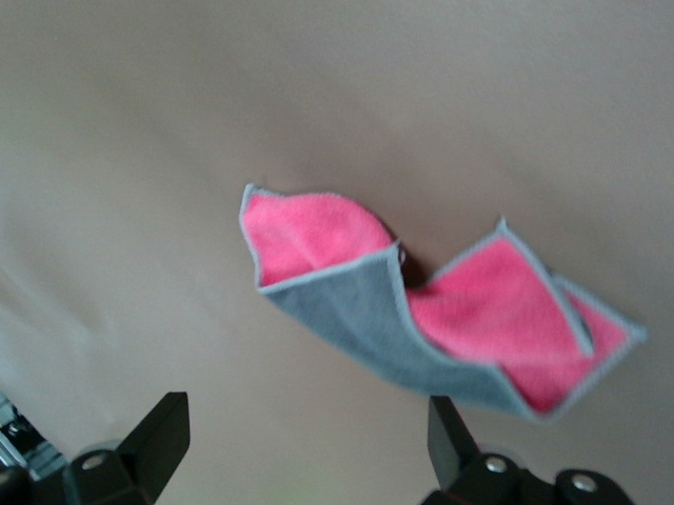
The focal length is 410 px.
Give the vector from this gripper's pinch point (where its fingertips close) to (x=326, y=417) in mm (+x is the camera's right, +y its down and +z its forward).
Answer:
(0, 79, 183)

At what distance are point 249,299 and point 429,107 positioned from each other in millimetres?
208

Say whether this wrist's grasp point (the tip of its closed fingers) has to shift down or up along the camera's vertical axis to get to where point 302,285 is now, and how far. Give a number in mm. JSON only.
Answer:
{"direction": "up", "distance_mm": 37}

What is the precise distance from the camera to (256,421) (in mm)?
394

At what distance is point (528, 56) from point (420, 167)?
0.077 m

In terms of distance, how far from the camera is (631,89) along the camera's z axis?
18.3 cm

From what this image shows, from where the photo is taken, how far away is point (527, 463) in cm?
27.3

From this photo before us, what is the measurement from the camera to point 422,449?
1.018ft

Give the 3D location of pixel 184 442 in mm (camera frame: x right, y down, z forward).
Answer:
(-56, 69, 147)

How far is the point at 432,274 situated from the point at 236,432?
0.930 ft

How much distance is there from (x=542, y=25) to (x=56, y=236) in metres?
0.490

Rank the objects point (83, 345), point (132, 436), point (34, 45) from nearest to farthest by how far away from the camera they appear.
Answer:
1. point (132, 436)
2. point (34, 45)
3. point (83, 345)

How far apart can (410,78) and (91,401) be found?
1.893 ft

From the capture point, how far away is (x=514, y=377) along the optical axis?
9.79 inches

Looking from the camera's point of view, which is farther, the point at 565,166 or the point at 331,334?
the point at 331,334

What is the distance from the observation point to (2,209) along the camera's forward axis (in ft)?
1.577

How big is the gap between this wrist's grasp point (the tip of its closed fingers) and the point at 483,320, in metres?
0.108

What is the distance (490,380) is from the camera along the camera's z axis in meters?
0.249

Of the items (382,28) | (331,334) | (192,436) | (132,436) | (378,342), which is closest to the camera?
(132,436)

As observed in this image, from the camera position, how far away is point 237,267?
0.336 metres

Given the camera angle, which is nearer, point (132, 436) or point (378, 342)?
point (132, 436)

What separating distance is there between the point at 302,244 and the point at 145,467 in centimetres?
18.3

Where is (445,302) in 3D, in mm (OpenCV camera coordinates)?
(60, 27, 229)

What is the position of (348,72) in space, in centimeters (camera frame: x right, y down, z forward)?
(0.5, -10.8, 23.9)

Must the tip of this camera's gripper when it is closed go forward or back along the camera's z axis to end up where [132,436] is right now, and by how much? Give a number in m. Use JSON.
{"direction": "back", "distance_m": 0.046}

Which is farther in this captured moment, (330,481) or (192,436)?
(192,436)

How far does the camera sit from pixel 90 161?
37.6 cm
